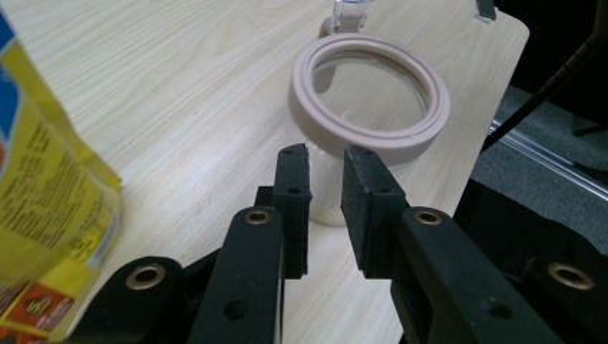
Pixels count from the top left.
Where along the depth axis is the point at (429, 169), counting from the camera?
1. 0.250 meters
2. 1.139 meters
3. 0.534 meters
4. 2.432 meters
1
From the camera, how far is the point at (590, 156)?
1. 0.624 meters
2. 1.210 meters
2
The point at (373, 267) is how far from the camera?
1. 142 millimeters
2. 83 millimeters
2
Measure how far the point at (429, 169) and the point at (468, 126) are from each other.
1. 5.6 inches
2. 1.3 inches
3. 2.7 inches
3
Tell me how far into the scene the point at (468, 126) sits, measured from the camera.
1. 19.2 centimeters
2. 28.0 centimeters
2
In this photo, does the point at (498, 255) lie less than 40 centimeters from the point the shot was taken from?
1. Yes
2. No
1
